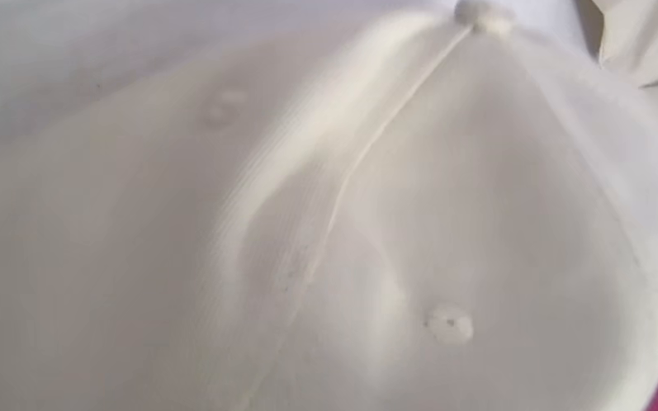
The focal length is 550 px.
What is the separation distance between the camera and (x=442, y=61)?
0.13 meters

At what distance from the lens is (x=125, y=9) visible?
5.21 inches

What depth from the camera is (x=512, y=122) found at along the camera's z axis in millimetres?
124

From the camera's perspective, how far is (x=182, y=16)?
14.7 centimetres

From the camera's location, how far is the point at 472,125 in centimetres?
12.4

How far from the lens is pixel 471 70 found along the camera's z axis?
12.7 centimetres

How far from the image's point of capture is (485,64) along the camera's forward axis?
128mm
